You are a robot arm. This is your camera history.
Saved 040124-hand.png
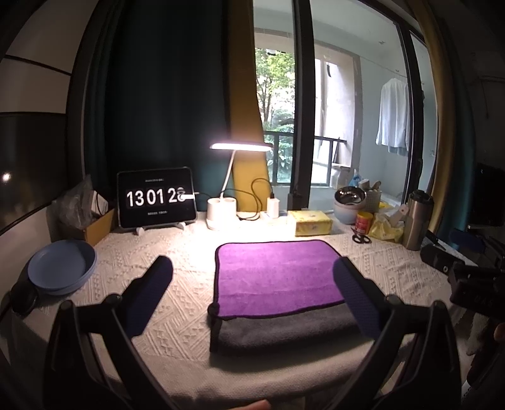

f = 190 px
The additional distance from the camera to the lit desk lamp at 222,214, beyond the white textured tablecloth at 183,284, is 0.269 m.
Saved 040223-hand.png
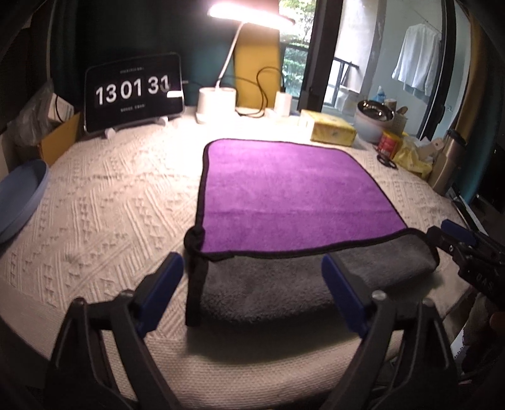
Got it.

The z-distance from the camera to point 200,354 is 0.105 m.
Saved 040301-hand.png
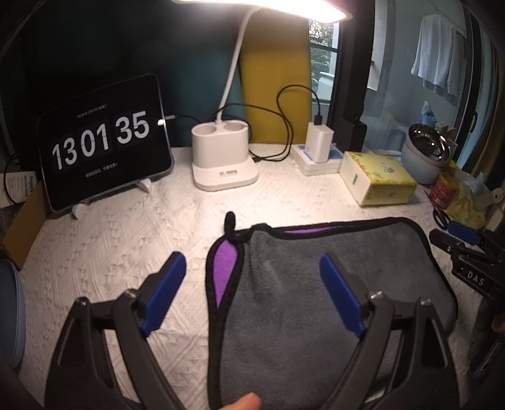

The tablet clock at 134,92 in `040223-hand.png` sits 0.334 m from the camera.
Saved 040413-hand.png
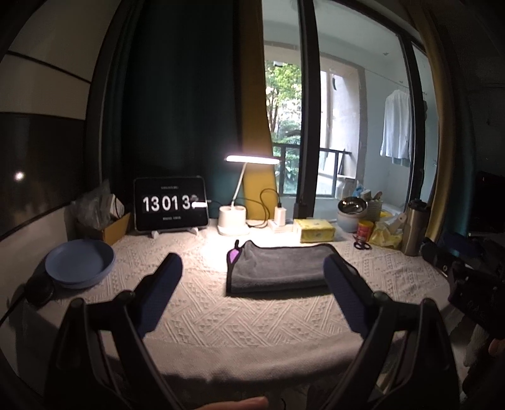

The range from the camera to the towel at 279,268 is 0.428 m.
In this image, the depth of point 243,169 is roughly 0.618 m.
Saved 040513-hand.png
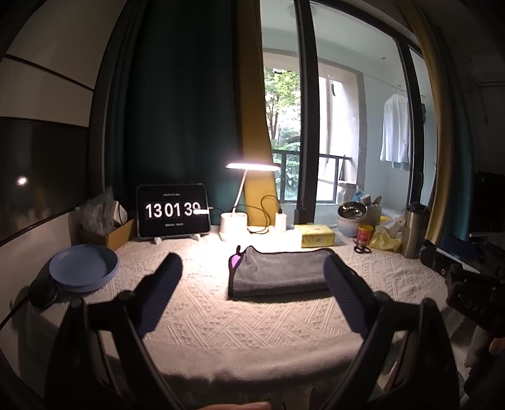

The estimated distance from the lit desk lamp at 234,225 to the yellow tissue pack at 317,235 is 0.279 m.
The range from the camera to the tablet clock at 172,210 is 0.613 m.
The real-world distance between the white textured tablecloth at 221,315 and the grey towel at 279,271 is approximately 0.189 m.
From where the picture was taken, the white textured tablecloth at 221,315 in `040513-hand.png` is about 0.297 m away.
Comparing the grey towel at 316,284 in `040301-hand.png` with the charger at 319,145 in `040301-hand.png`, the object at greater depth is the charger.
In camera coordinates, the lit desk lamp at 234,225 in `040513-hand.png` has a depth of 0.654 m.
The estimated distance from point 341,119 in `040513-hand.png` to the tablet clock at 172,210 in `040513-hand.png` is 2.766 m.
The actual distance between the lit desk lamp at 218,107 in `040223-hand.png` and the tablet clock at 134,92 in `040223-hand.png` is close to 0.212 m.
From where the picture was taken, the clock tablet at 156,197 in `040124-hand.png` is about 0.545 m away.
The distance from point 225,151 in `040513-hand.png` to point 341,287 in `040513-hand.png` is 0.622 m.
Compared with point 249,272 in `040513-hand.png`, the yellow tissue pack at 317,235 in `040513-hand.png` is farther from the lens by 0.164 m.
